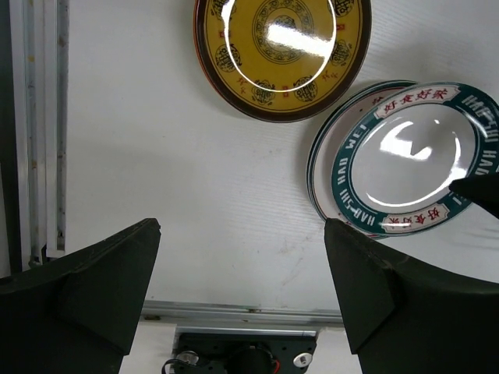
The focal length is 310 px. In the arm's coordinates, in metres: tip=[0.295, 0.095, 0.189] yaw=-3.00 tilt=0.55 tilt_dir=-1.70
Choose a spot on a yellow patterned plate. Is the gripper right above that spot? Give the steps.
Yellow patterned plate: at (281, 58)
Going straight down, the gripper lands at: (218, 147)
Offset right in the picture ~ 0.058 m
Offset up in the picture ~ 0.083 m
Picture right, in the arm's axes = (cos(yaw), sin(yaw)) = (cos(-3.00), sin(-3.00)) = (-0.990, -0.141)
Picture up, in the arm's axes = (-sin(yaw), cos(yaw)) = (0.141, -0.990)
Move = offset right * picture right + offset up * picture up = 0.058 * (-0.990, -0.141) + 0.083 * (0.141, -0.990) = (-0.046, -0.090) m
New position = tip + move = (0.295, 0.095) + (-0.046, -0.090) = (0.249, 0.005) m
Length of the move = sqrt((-0.046)**2 + (-0.090)**2) = 0.101 m
Lined up (within 0.02 m)? 0.101 >= 0.02, so no
